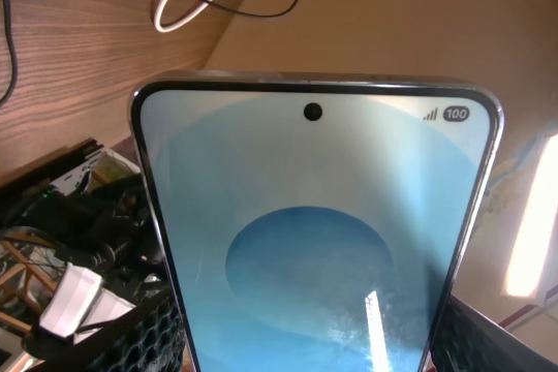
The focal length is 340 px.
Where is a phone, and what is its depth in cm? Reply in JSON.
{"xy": [316, 171], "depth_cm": 7.1}
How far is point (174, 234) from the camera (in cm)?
8.0
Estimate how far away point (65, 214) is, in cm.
44.7
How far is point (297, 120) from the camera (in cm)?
6.6
